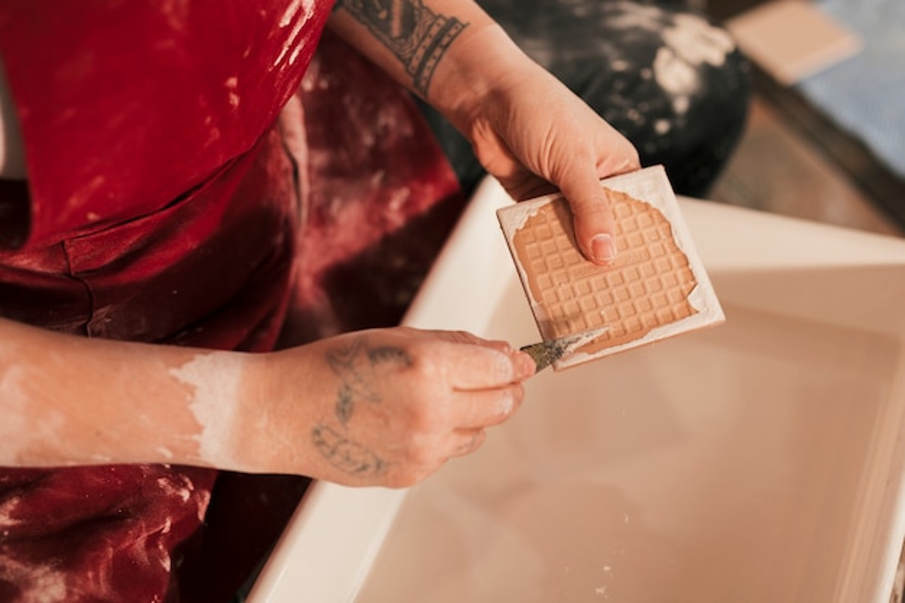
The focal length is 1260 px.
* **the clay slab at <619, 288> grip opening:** 0.100 m
